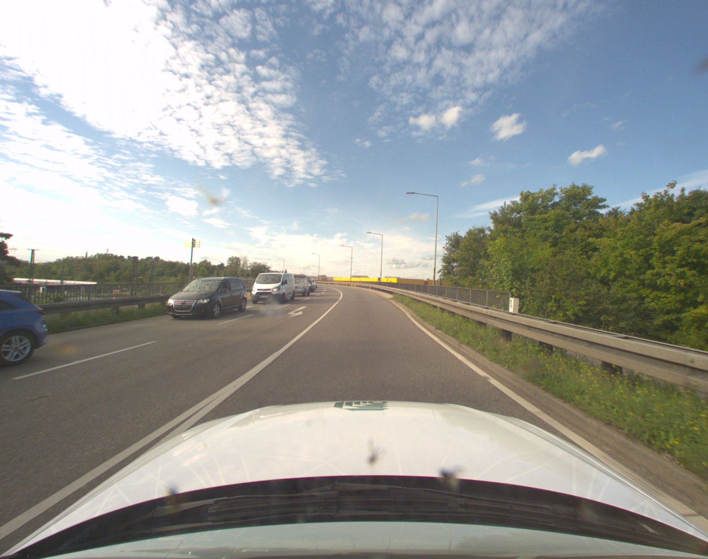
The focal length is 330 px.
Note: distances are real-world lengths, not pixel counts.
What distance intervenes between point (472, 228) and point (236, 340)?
67.5 feet

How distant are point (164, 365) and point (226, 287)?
8.94 meters

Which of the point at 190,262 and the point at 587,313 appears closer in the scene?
the point at 587,313

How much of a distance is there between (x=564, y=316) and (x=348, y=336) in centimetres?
770

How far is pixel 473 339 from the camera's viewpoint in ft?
21.8

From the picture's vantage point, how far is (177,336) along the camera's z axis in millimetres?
8793

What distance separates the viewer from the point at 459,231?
26.9m

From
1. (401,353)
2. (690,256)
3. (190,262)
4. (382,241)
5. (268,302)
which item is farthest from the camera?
(382,241)

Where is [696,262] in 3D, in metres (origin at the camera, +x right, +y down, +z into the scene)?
(12.27, -0.60, 11.59)

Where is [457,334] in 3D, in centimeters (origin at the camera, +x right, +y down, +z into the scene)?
(239, 126, 751)

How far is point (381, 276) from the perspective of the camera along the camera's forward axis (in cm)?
5212

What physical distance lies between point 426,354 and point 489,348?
123cm

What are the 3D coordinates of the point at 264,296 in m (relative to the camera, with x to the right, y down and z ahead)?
(-5.41, 1.02, 19.70)

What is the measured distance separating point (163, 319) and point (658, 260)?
18261 millimetres

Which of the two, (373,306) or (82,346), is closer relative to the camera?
(82,346)

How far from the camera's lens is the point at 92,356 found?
6.49m

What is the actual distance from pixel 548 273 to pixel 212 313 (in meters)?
12.5

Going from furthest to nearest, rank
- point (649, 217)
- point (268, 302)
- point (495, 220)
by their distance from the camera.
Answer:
point (495, 220) > point (268, 302) > point (649, 217)

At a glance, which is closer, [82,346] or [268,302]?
[82,346]

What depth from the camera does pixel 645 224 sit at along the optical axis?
1179 cm

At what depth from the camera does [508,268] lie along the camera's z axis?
12834 mm

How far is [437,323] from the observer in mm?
8820

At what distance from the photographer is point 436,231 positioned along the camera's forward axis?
89.1 ft
